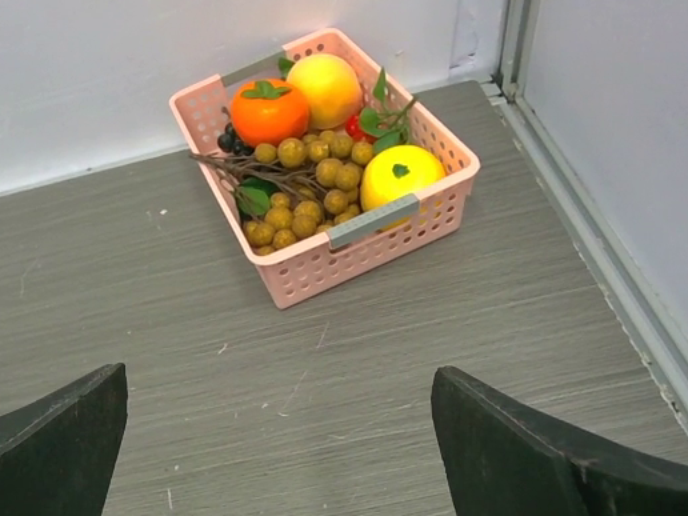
Q: In the photo, does the pink basket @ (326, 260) appear to the left of the hand?
A: No.
Q: What lateral offset do the fingertips have to make up to be aligned with the orange round fruit @ (270, 111)? (in centimetres)
A: My estimate is 1.3 cm to the left.
Q: Say the depth of the orange round fruit @ (270, 111). (in centimetres)
A: Around 51.3 cm.
Q: At what distance from the camera does the pink basket appear? (in centimetres)
A: Approximately 44.9 cm.
